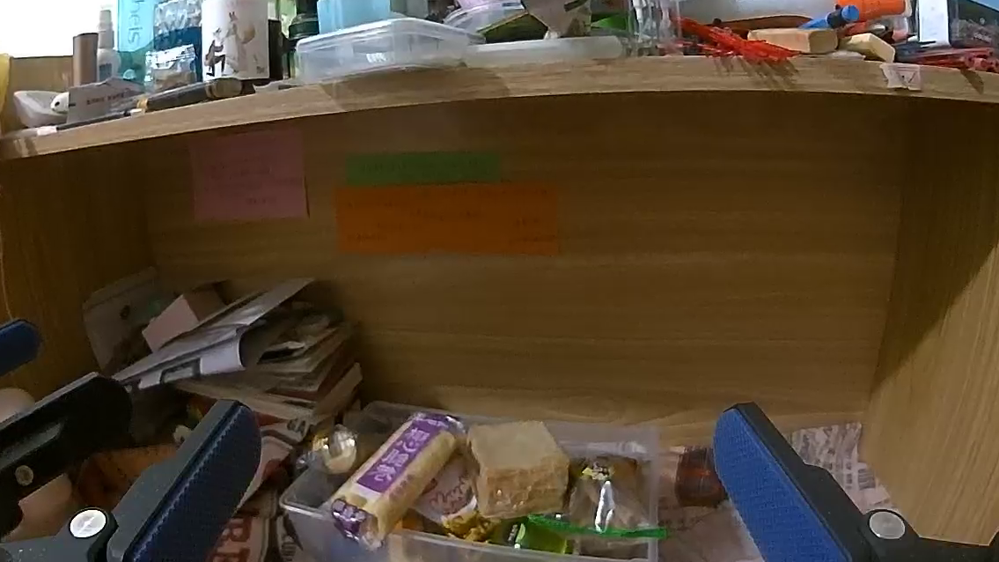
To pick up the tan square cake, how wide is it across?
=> 0.059 m.
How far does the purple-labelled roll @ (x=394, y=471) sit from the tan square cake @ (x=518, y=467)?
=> 0.083 m.
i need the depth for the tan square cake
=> 0.308 m.
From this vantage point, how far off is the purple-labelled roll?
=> 0.332 m.
